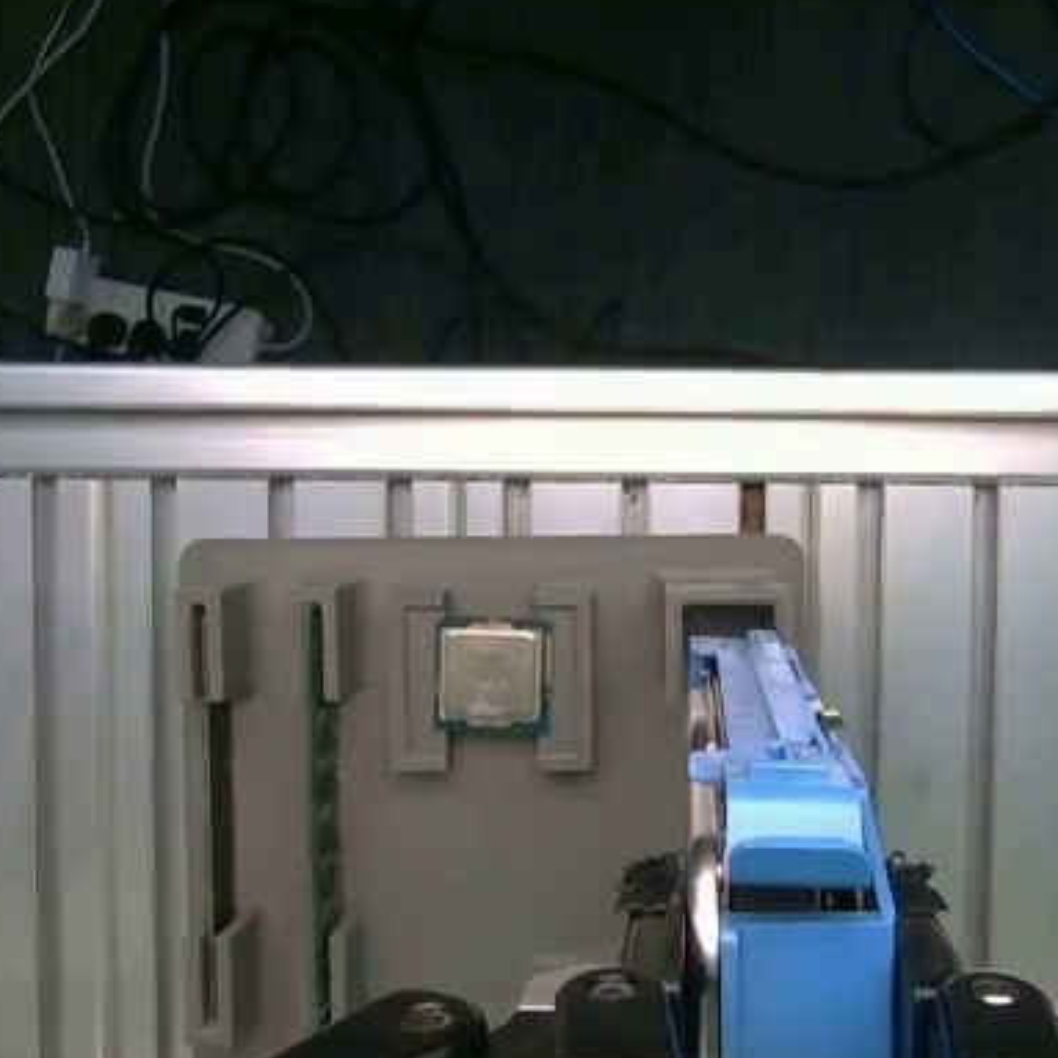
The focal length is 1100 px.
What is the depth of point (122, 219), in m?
1.171
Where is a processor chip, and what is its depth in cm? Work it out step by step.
Pixel: (487, 658)
Opposite edges: (493, 620), (493, 730)
Size in the image = 730 - 620 = 110 px
Real size ≈ 3.6 cm
Depth = focal length · real size / size in the image = 1100 · 3.6 / 110 = 36.0 cm
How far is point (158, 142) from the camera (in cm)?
116.6
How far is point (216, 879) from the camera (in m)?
0.350
